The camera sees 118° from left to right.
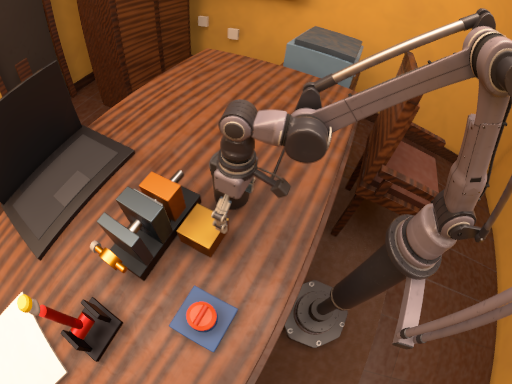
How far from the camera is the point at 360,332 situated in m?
1.147

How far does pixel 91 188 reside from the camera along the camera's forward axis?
63.4 centimetres

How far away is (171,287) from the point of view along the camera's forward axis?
0.517 metres

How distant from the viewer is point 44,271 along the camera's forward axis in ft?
1.572

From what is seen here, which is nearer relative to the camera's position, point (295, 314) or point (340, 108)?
point (340, 108)

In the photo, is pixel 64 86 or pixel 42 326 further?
pixel 64 86

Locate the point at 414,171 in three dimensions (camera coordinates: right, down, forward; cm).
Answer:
(85.0, -11.0, 115.0)

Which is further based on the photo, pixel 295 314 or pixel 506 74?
pixel 295 314

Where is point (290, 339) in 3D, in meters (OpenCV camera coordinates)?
(0.176, 0.753, 1.114)

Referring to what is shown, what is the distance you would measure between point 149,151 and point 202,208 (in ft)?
1.090

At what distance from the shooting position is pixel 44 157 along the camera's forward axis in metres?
0.676

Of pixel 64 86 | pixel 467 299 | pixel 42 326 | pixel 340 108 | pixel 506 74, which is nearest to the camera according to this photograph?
pixel 506 74

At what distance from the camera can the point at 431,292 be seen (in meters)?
1.296

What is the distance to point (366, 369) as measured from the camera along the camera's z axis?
3.347ft

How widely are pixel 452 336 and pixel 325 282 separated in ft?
3.413

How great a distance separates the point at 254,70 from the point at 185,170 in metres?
0.732

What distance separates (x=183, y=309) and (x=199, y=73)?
3.453 feet

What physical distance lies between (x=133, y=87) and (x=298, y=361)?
2.376 metres

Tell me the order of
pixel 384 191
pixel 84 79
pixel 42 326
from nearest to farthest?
pixel 42 326
pixel 384 191
pixel 84 79

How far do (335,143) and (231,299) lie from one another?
2.102ft

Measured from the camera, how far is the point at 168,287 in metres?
0.516

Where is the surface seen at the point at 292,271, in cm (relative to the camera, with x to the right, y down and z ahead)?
(8.7, 18.9, 56.8)

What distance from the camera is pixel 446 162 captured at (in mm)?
2138
